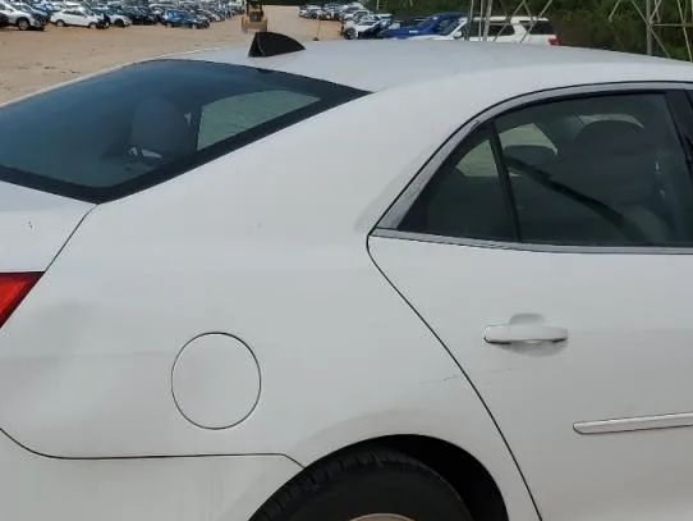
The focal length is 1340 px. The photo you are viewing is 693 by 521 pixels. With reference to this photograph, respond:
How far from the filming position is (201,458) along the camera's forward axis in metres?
2.66

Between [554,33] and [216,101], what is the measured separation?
35.9 metres

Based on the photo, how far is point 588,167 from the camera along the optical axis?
3517 mm

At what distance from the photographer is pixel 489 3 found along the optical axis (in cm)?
3248

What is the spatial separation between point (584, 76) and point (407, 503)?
1.32 m

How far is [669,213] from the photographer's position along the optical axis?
3.60 m

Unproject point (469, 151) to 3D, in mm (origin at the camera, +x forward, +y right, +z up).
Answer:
(3256, 300, 262)

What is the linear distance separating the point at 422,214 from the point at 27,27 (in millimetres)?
74985

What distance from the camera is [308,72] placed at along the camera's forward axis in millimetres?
3487

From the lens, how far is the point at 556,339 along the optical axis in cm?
316

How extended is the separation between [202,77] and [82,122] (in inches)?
13.8

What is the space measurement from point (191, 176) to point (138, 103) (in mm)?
713

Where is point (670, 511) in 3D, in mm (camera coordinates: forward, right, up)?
(3501, 865, -668)

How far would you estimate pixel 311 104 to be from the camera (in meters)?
3.21

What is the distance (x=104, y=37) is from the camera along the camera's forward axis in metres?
68.2

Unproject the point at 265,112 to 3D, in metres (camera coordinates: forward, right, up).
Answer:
(3.21, -0.19, 0.35)

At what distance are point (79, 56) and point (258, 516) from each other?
42.6 meters

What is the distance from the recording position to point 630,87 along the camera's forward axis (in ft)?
12.1
